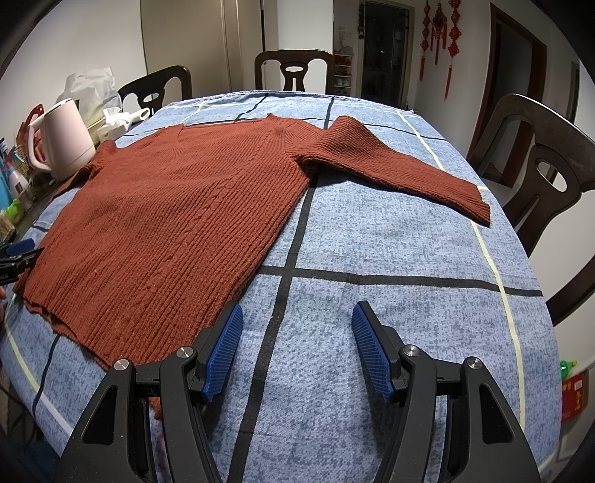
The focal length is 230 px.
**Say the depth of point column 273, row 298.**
I'd say 12.9 centimeters.

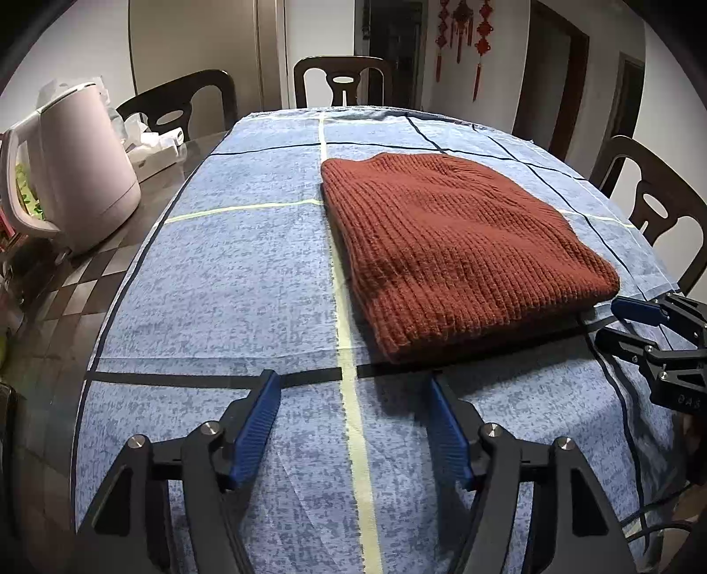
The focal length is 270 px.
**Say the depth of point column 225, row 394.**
I'd say 11.4 centimeters.

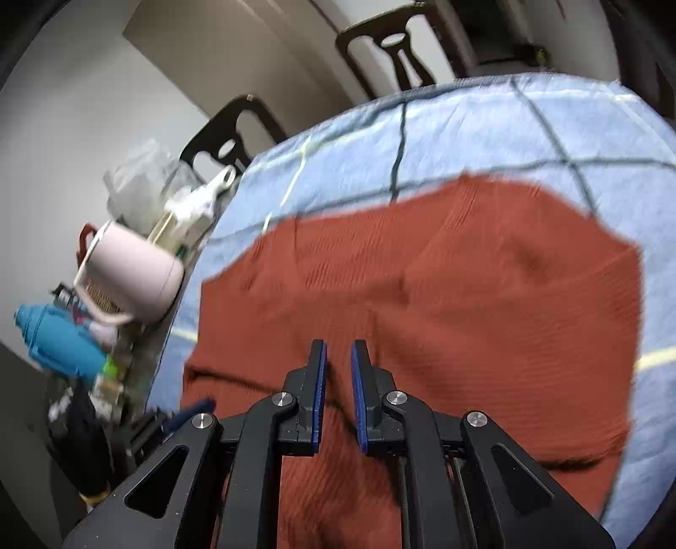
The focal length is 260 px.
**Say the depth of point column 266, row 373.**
I'd say 18.4 centimeters.

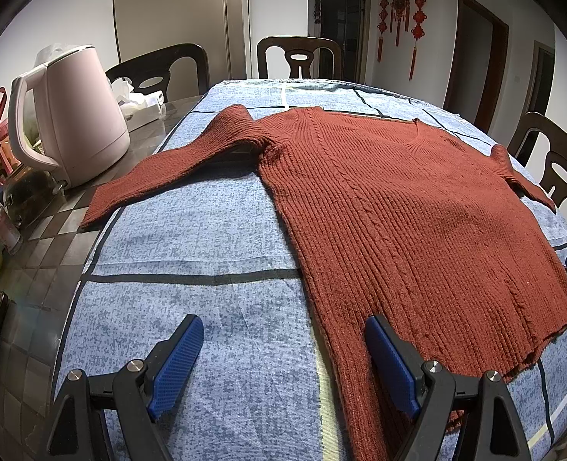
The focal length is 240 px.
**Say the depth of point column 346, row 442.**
I'd say 6.9 centimeters.

